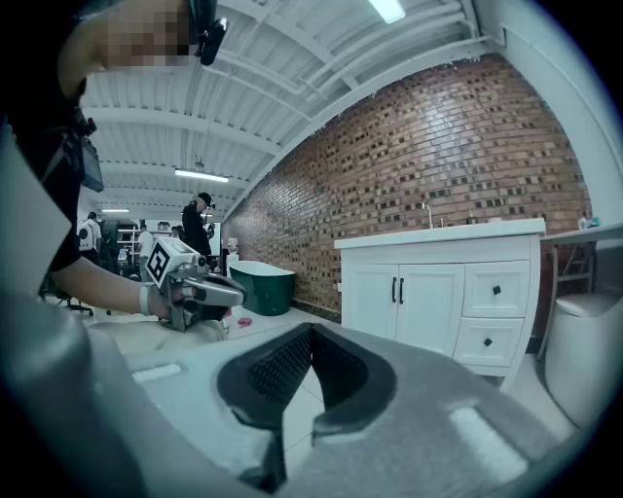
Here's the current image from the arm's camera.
Q: For this image, determine the depth of the point at <197, 133>.
a) 6 ft b) 12 ft
A: a)
Q: How far is the point at <277, 166> from me, looking through this camera?
a) 8 ft b) 2 ft c) 4 ft
A: a)
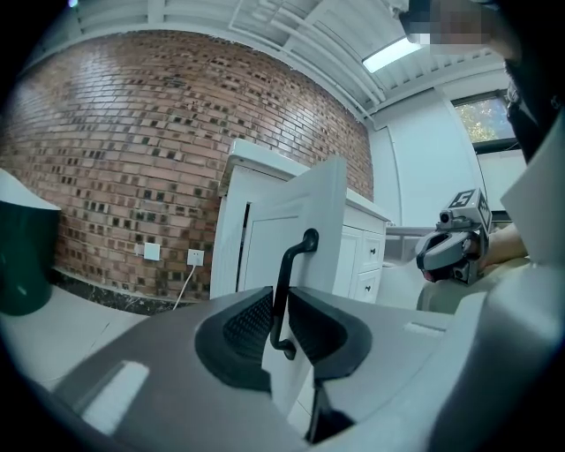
Q: For this image, determine the depth of the point at <369, 177>.
a) 12 ft b) 5 ft c) 3 ft
A: b)
Q: How far is the point at <340, 131> from me, looking through this camera?
a) 2 ft b) 4 ft
A: b)
